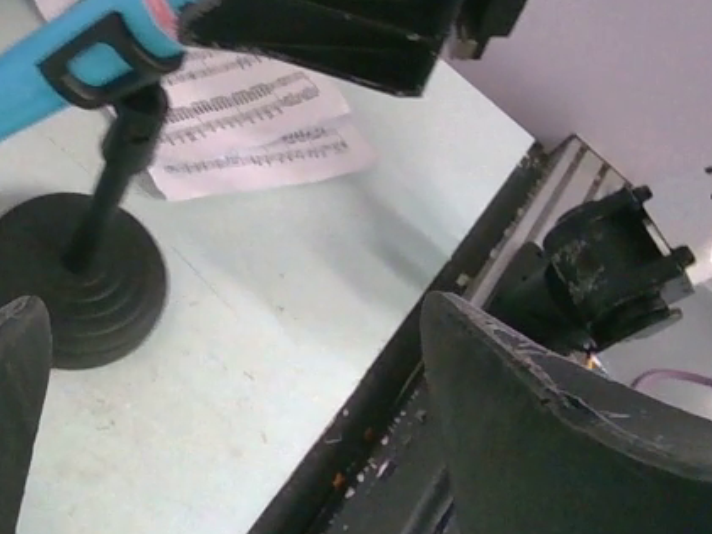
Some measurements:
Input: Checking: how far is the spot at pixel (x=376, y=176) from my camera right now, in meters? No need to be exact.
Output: 0.62 meters
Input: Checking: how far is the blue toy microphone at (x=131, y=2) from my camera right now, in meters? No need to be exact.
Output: 0.23 meters
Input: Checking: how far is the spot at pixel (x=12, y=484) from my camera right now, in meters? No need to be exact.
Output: 0.12 meters
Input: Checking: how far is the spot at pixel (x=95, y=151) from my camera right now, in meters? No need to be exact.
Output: 0.48 meters
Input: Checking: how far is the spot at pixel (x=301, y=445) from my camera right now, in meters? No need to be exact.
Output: 0.45 meters
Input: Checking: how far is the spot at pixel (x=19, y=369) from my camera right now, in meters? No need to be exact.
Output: 0.12 meters
